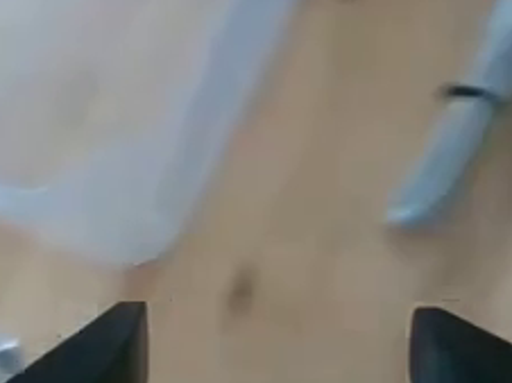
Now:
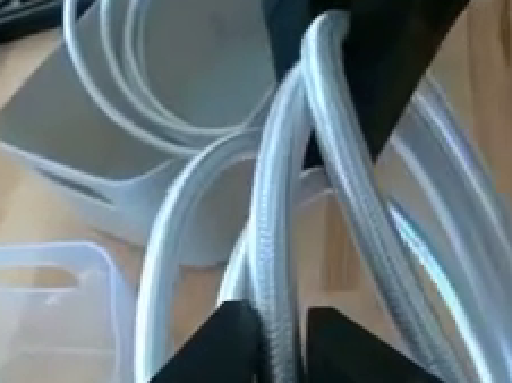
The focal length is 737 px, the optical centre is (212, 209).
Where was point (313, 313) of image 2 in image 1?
on the gripper
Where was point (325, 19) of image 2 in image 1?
out of view
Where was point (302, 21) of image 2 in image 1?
moved
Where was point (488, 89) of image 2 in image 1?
out of view
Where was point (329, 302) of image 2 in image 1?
out of view
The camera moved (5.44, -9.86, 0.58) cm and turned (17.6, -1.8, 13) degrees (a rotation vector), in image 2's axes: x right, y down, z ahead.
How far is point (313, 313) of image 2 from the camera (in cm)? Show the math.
Match in image 1: it moves with the camera, so can't triangulate
Depth by eye ≈ 10.4 cm
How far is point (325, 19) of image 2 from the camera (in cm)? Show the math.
Match in image 1: out of view, so can't triangulate
Depth by eye ≈ 13.8 cm
